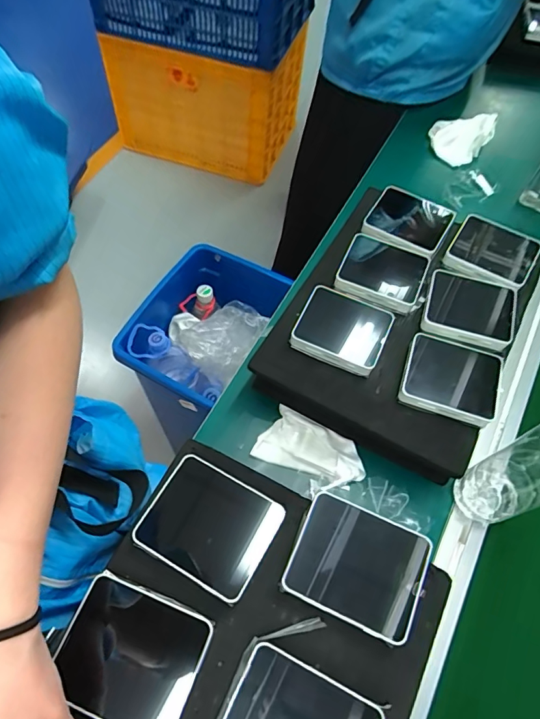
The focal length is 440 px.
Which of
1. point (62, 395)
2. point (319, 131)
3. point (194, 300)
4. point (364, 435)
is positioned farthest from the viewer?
point (319, 131)

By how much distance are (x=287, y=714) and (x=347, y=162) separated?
3.594 feet

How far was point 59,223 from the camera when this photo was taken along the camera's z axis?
0.767 ft

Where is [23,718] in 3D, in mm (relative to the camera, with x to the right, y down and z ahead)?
(-131, 191, 197)

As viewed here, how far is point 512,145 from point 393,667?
1040 mm

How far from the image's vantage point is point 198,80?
1.77 m

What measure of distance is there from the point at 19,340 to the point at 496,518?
492 mm

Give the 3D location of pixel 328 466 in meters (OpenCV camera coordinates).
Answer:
(0.066, 0.128, 0.499)

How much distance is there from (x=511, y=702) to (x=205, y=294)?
31.70 inches

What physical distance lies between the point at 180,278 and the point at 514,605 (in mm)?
791

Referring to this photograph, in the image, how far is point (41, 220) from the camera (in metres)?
0.22

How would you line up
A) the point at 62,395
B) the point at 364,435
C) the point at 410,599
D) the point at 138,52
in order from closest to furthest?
the point at 62,395 → the point at 410,599 → the point at 364,435 → the point at 138,52

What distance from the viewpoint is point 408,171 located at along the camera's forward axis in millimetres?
859

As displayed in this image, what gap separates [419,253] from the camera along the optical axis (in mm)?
594

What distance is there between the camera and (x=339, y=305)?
0.54 meters

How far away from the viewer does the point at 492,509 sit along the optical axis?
481 mm

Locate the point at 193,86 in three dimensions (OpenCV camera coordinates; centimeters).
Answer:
(-30.2, -100.2, 180.3)

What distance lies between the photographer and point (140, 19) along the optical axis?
1.74m

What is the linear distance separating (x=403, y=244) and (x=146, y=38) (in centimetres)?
166.2

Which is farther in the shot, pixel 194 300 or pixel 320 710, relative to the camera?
pixel 194 300

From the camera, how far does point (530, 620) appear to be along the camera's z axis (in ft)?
1.56

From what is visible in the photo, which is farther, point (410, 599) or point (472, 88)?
point (472, 88)

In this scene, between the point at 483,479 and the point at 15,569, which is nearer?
the point at 15,569
